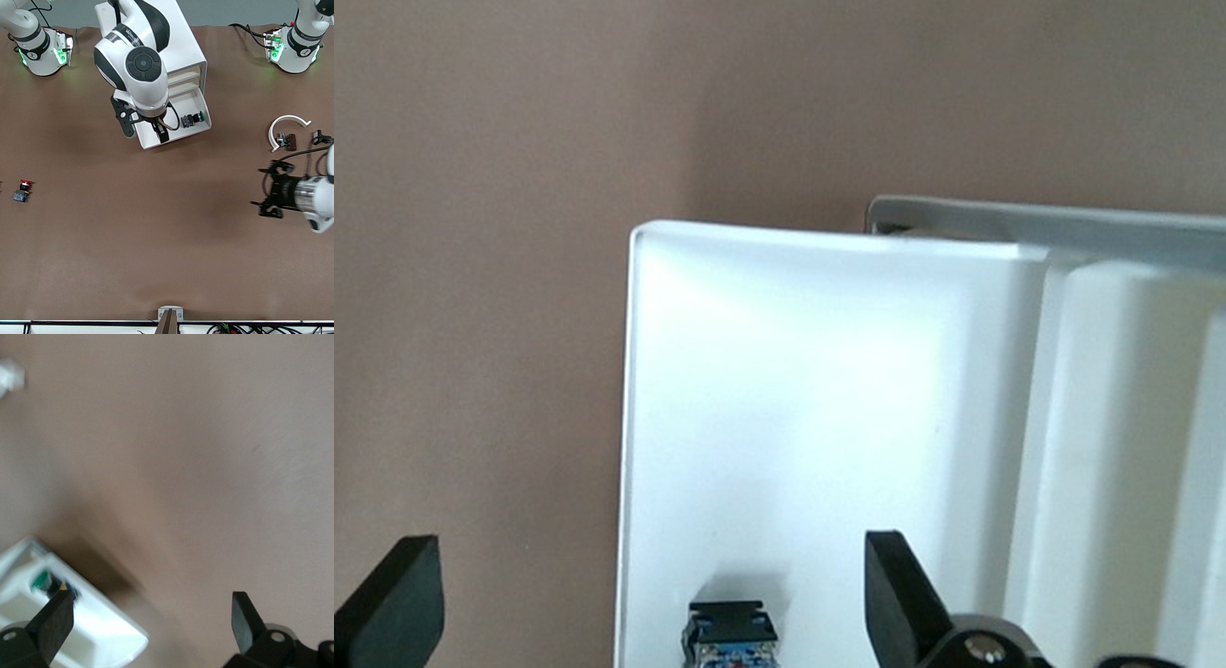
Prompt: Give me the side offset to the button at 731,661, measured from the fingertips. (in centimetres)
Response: 2.4 centimetres right

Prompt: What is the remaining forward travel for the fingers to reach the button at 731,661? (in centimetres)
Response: 10.6 centimetres

